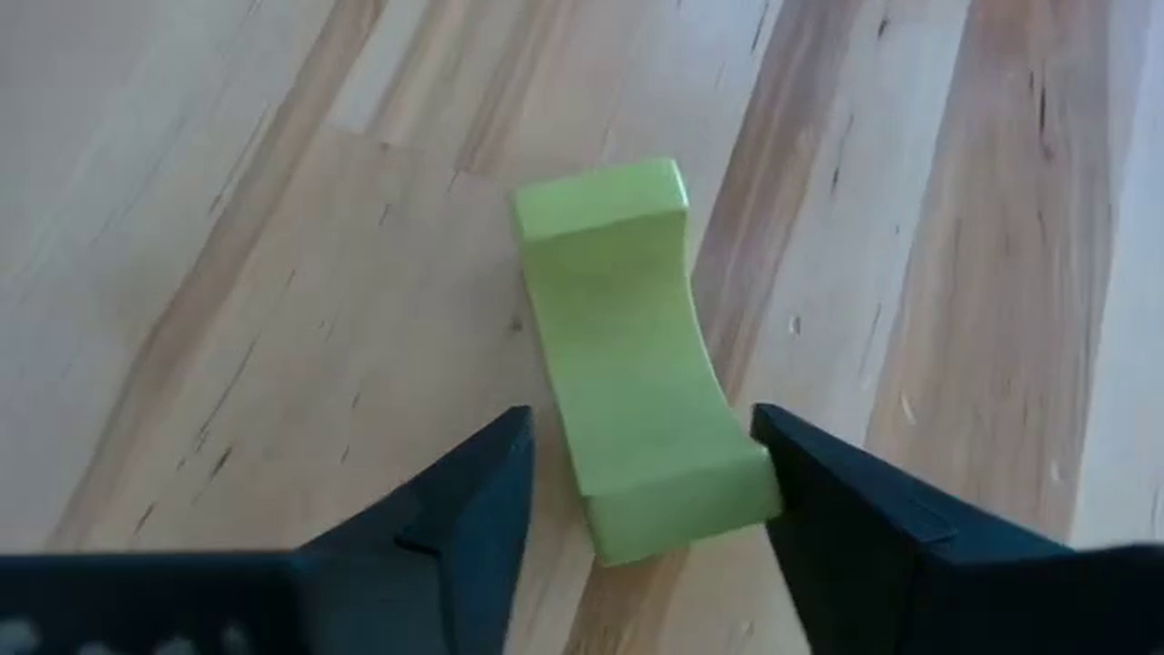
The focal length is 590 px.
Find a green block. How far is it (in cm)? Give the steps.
Position in the image: (677, 479)
Opposite edges: (591, 173), (692, 540)
Span in pixels = sqrt((692 - 591)^2 + (540 - 173)^2) = 381 px
Actual span: about 6.0 cm
Distance = focal length * actual span / span in pixels = 590 * 6.0 / 381 = 9.3 cm
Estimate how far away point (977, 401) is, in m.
0.122
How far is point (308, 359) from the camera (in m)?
0.117
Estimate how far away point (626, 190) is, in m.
0.097
